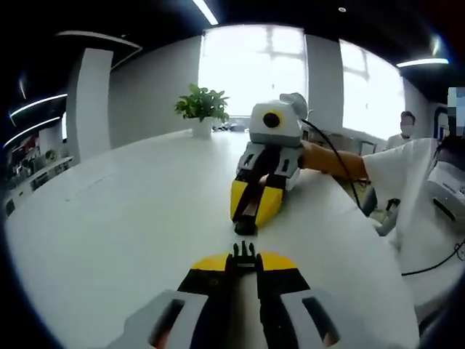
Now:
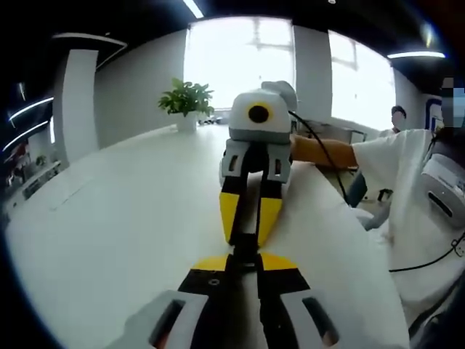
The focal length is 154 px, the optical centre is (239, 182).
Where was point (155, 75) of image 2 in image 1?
[170, 79]
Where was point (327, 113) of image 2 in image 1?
[338, 123]
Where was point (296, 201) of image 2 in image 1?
[309, 203]
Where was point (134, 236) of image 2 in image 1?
[153, 228]
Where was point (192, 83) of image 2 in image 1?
[208, 90]
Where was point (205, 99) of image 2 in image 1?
[221, 106]
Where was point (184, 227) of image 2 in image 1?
[204, 221]
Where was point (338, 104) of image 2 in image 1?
[349, 114]
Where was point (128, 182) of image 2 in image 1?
[146, 179]
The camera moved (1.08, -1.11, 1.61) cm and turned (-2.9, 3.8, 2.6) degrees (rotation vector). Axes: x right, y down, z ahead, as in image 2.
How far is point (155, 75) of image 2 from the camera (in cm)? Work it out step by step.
Same point in image 1: (170, 79)
Lens distortion: too large to triangulate
Depth ≈ 177.2 cm
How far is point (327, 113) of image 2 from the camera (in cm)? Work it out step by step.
Same point in image 1: (338, 123)
Lens distortion: too large to triangulate
Depth ≈ 192.1 cm
